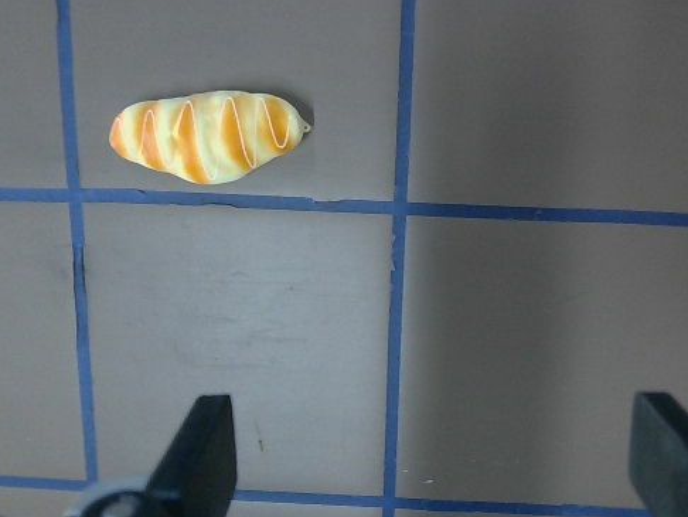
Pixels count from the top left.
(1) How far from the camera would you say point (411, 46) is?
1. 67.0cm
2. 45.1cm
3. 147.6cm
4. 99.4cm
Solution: 2
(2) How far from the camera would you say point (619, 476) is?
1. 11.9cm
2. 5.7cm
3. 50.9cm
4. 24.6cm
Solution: 3
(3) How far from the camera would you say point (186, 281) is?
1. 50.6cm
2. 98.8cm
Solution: 1
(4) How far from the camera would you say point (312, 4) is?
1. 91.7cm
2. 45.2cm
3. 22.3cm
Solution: 2
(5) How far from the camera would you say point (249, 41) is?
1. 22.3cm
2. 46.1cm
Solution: 2
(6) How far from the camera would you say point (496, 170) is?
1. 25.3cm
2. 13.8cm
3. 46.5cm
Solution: 3
